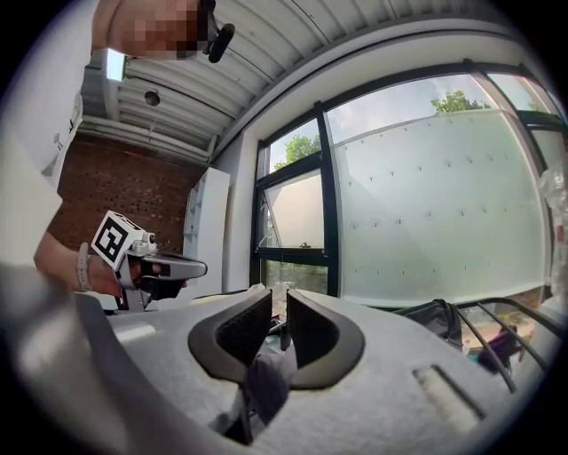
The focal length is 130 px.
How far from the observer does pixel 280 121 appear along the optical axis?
140.6 cm

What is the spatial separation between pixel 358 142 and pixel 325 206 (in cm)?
59.9

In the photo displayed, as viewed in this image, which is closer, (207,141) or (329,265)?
(329,265)

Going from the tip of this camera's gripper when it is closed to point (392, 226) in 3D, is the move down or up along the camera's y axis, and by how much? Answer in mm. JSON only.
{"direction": "up", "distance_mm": 42}

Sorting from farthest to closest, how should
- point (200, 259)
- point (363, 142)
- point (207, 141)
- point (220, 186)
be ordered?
point (207, 141) > point (220, 186) > point (200, 259) > point (363, 142)

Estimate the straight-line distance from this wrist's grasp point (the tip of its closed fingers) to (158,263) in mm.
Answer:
186

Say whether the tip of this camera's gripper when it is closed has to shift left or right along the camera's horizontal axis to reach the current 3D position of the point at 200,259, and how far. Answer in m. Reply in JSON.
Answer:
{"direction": "left", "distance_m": 0.700}

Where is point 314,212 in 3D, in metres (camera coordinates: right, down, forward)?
(0.308, -0.101, 1.150)

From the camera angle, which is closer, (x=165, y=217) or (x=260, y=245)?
(x=260, y=245)

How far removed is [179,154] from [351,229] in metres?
2.681

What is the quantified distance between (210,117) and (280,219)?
6.133 ft

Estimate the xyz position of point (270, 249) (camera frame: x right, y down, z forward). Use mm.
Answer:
(-90, 247, 1322)

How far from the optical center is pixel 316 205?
1.143 m

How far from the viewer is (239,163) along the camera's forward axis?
146.2 cm

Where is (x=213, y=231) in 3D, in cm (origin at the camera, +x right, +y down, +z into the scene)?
(-62.4, 6.7, 120.4)

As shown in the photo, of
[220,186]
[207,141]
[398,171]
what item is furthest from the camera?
[207,141]

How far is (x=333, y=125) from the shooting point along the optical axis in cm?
104.9

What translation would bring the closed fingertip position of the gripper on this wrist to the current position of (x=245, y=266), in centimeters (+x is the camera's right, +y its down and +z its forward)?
(-36.0, 39.9, 129.6)

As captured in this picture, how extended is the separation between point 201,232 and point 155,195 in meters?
1.395

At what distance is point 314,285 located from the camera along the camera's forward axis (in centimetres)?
101.9

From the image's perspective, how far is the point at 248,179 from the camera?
1.550 m

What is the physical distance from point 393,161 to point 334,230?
637 millimetres

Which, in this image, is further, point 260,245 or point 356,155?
point 260,245

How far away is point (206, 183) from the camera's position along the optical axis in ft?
3.901

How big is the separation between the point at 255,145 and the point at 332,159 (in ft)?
3.894

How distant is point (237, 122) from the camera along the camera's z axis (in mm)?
1539

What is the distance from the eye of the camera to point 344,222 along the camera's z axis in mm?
910
